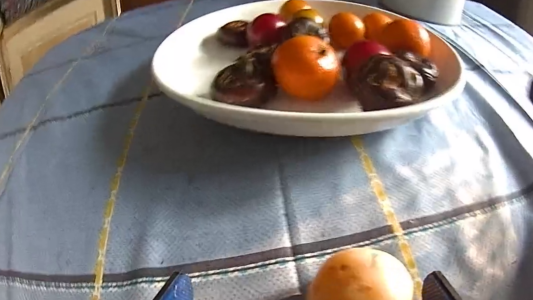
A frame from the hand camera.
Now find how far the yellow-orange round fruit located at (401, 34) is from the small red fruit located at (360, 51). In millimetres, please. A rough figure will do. 61
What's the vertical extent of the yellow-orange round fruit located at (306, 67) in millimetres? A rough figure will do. 51
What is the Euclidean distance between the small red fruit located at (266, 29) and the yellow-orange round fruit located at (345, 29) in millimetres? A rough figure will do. 75
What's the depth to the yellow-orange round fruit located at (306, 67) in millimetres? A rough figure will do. 169
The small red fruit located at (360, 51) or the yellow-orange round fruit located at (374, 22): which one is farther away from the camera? yellow-orange round fruit
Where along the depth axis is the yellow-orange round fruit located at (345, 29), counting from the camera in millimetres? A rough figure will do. 245
